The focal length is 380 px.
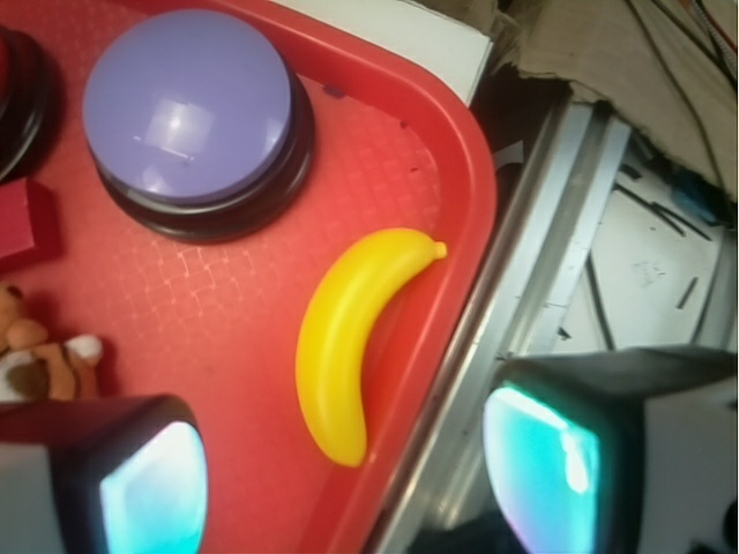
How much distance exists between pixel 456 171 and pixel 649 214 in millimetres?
106

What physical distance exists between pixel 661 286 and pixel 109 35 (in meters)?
0.282

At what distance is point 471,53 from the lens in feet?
0.567

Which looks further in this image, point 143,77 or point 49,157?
point 49,157

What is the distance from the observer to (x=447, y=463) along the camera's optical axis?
0.444ft

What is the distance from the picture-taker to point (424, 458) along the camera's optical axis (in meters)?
0.134

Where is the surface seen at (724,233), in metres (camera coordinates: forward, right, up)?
(0.179, 0.196, 0.026)

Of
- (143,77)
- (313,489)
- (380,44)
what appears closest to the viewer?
(143,77)

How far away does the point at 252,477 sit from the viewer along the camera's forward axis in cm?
14.3

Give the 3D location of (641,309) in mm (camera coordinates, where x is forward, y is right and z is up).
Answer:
(172, 138, -13)

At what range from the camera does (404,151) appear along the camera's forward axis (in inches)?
6.38

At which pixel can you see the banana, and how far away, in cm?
[348, 346], 13.1 cm

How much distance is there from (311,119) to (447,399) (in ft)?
0.386

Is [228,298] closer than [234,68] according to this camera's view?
No

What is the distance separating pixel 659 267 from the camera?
175 mm

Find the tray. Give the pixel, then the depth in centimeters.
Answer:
(231,312), 14.9 centimeters

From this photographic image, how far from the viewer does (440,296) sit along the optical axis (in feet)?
0.463

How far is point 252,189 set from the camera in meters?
0.133

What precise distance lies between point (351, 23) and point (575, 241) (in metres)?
0.137
